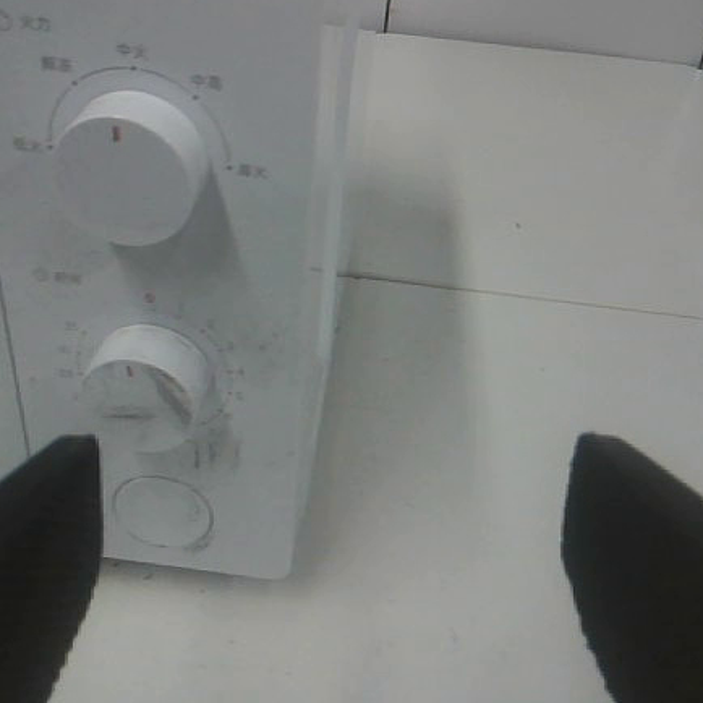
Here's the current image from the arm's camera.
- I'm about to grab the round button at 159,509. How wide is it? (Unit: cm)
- About 3.5 centimeters across.
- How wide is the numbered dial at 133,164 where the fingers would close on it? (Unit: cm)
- About 3.6 centimeters, judging by the image.
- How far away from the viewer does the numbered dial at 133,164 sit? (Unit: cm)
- About 20.0 centimeters from the camera.
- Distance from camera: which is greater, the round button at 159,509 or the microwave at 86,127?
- Looks like the round button.
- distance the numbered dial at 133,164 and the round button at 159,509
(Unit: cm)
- Estimated: 14.2 centimeters.
